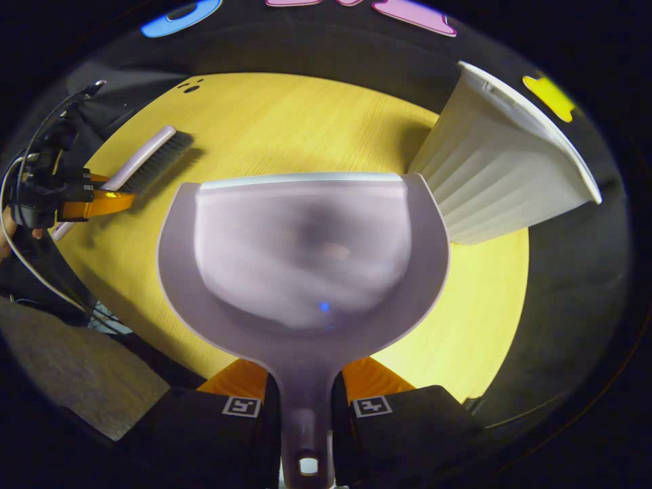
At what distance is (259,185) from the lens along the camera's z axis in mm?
160

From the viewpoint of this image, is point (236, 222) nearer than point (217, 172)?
Yes

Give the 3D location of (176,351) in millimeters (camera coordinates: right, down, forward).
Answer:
(-201, 168, 212)

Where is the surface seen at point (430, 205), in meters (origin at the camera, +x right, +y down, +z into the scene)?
(0.079, -0.033, 0.147)

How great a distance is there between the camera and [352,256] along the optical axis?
160 millimetres

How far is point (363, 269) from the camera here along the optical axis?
158mm

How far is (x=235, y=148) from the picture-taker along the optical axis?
311 mm

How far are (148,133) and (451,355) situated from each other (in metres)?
0.791

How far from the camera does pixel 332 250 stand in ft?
0.526

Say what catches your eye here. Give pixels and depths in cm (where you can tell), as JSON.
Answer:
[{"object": "round desktop", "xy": [276, 115], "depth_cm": 34.2}, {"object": "white ribbed garbage bin", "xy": [500, 170]}, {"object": "lilac dustpan", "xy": [303, 251], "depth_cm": 15.9}]

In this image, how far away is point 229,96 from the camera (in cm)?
36.3

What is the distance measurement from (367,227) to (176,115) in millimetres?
544

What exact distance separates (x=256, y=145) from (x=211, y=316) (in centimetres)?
31.3

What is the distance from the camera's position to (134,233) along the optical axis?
25.4 cm

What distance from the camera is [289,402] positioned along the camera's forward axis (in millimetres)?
76

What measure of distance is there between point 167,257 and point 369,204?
6.14 inches

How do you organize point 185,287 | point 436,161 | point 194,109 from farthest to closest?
point 194,109 → point 436,161 → point 185,287

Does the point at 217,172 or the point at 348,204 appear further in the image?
the point at 217,172
